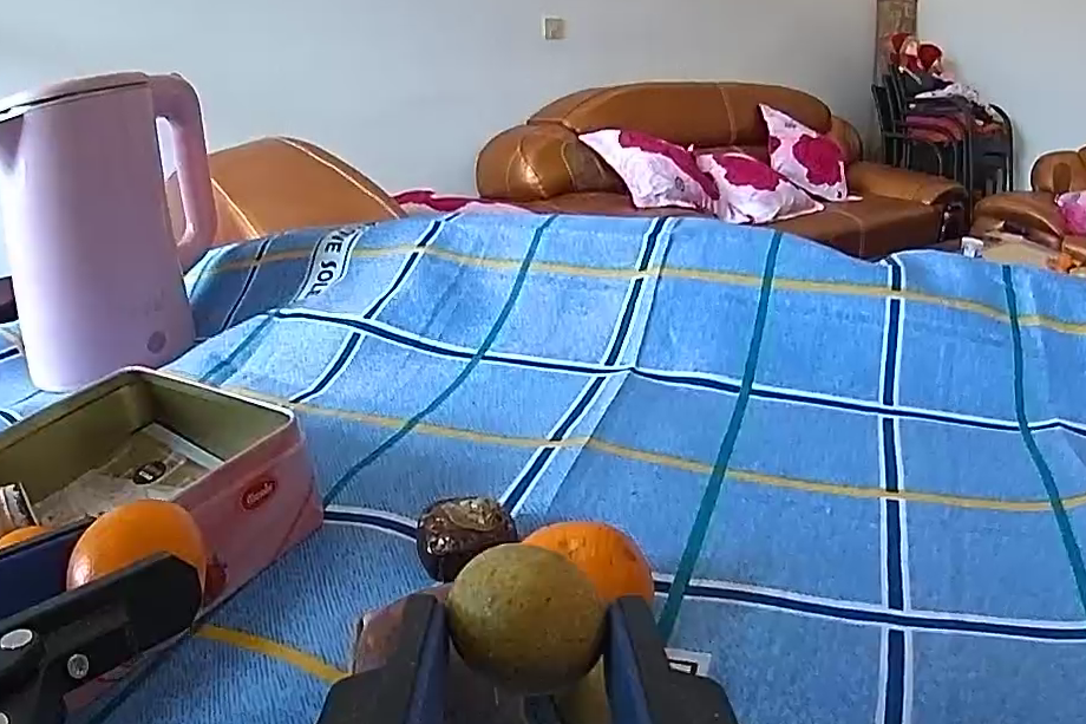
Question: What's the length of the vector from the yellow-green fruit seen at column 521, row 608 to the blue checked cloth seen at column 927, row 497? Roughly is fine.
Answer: 24 cm.

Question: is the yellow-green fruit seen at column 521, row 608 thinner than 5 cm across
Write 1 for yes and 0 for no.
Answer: 1

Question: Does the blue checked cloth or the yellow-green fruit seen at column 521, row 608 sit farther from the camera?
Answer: The blue checked cloth.

